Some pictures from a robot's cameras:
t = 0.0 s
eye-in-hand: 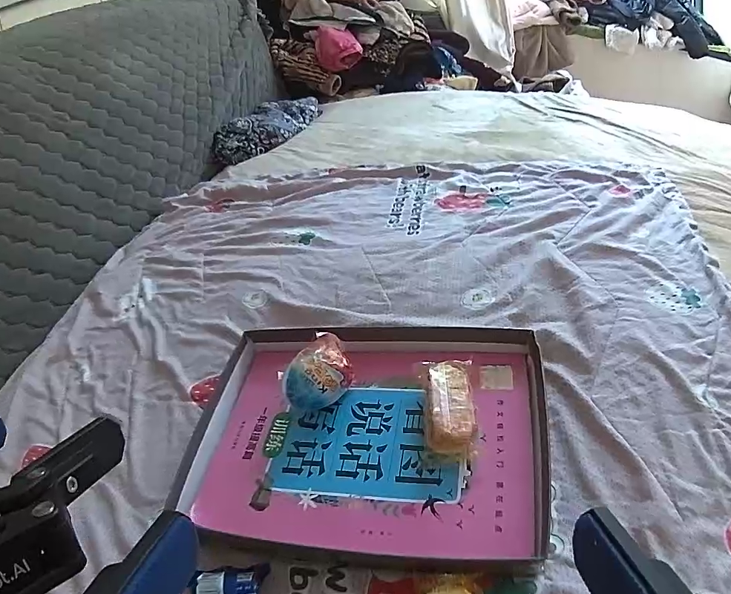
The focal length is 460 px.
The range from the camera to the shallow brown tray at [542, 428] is 340 millimetres.
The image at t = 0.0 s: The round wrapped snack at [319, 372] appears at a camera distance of 398 millimetres.
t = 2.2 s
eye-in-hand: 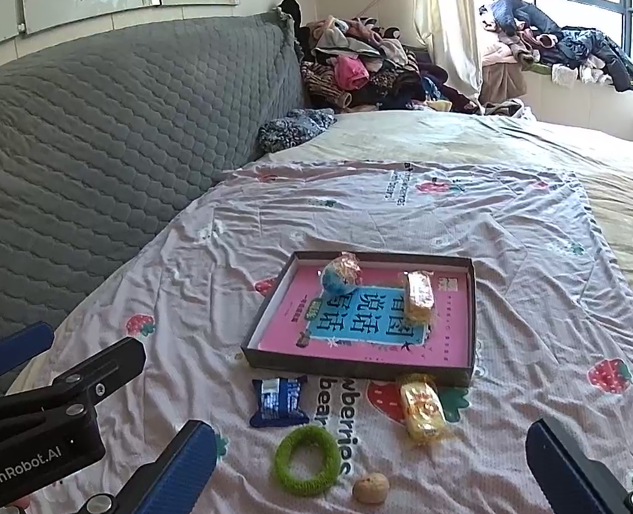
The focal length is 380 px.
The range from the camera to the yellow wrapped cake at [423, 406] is 367 millimetres.
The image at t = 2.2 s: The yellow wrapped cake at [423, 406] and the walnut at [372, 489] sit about 112 millimetres from each other.
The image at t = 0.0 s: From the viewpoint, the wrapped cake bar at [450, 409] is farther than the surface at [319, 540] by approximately 48 millimetres.
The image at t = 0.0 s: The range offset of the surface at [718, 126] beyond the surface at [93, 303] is 442 millimetres.
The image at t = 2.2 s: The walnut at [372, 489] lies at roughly 295 millimetres from the camera.
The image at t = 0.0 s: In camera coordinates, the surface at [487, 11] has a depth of 1966 millimetres.
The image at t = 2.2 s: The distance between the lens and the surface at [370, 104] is 1855 millimetres.
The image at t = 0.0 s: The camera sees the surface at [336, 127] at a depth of 1258 millimetres.
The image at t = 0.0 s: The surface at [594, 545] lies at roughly 88 millimetres from the camera.
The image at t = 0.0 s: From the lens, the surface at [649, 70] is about 2034 millimetres away.
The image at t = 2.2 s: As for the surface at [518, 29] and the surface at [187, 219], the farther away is the surface at [518, 29].
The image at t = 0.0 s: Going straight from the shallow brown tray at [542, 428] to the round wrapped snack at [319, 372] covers 198 millimetres.
